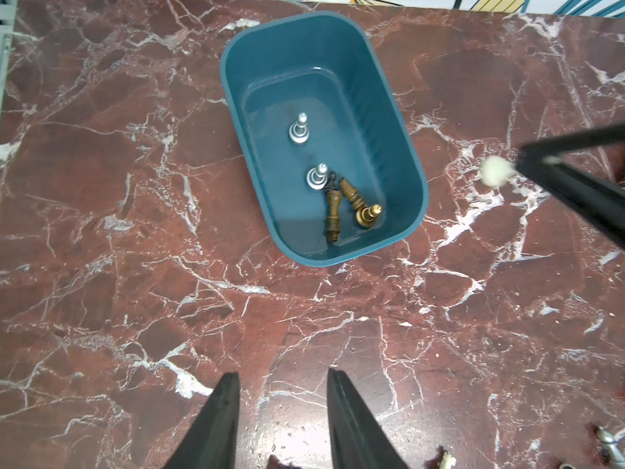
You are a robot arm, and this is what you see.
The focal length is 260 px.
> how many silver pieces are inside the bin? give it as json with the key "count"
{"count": 2}
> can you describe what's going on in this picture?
a teal plastic bin sits on a reddish-brown marbled surface with a few small silver and brass-coloured pieces in it. dark gripper fingers poke in from the bottom edge, and another dark, blurry tool with a pale tip comes in from the right. a few more small pieces are partly visible near the bottom right corner.
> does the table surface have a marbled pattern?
yes, it does
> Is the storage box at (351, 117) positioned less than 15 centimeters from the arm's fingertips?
No
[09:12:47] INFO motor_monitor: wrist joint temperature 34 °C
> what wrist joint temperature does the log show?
34 °c
